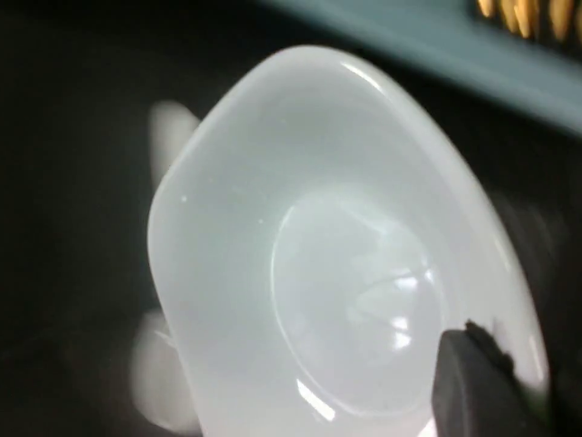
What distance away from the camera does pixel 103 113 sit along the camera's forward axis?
0.919ft

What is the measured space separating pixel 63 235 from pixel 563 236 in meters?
0.246

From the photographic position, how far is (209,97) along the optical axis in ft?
0.897

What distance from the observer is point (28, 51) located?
0.930 ft

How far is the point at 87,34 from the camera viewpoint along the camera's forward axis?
0.913 ft

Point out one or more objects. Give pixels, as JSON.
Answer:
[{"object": "plate", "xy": [324, 255]}]

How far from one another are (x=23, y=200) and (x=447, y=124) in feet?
0.713

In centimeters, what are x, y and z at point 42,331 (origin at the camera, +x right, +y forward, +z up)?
(-13.2, 29.2, -6.0)

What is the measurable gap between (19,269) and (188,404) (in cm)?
11.4

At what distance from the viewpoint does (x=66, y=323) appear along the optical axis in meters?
0.290

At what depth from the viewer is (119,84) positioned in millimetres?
278

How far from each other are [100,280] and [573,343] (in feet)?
0.764

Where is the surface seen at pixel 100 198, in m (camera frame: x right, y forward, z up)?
(-0.098, 0.283, 0.010)

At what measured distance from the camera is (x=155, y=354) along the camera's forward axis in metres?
0.285

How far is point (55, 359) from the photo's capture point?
29.2cm
